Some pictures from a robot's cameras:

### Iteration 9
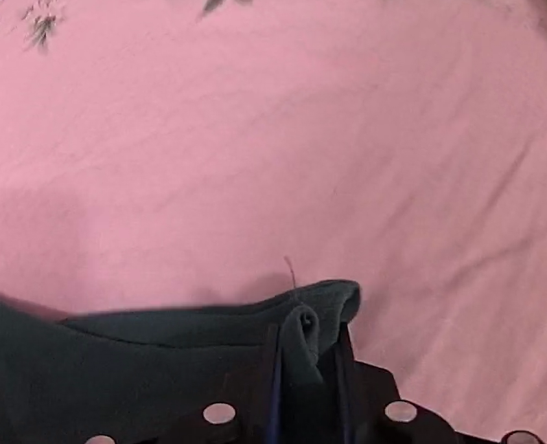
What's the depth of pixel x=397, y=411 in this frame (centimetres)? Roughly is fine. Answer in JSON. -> {"answer_cm": 8}

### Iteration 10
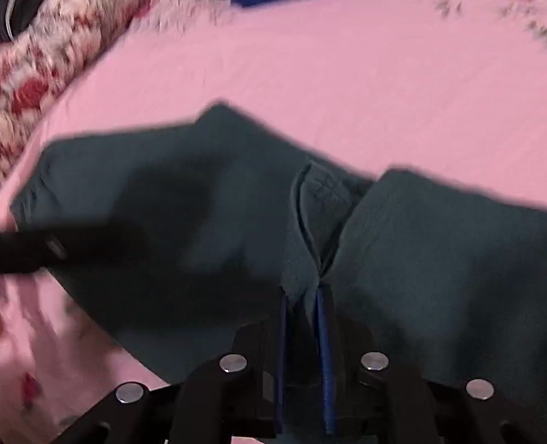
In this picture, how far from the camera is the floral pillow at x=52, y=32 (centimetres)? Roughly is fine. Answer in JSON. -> {"answer_cm": 45}
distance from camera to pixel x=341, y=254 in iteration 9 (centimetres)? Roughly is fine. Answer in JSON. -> {"answer_cm": 17}
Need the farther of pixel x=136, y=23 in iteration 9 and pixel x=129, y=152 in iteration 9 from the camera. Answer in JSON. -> {"answer": "pixel x=136, y=23 in iteration 9"}
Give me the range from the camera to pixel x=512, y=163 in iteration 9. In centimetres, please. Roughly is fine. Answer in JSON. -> {"answer_cm": 19}
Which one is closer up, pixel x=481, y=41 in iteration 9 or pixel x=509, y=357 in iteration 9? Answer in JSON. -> {"answer": "pixel x=509, y=357 in iteration 9"}
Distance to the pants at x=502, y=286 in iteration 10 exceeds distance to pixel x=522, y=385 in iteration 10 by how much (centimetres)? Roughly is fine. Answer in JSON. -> {"answer_cm": 2}
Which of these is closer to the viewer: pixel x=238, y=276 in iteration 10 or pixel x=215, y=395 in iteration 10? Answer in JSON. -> {"answer": "pixel x=215, y=395 in iteration 10"}
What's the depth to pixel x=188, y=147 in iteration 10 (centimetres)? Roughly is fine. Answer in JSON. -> {"answer_cm": 25}
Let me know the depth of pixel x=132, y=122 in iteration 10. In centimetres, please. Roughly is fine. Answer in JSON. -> {"answer_cm": 34}
